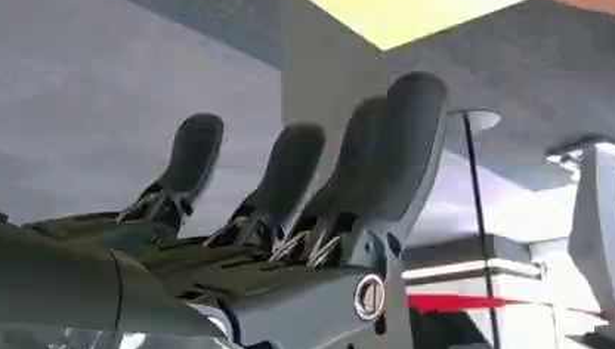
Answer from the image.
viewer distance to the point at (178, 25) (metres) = 2.04
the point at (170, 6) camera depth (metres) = 1.92
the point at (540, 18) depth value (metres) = 2.14
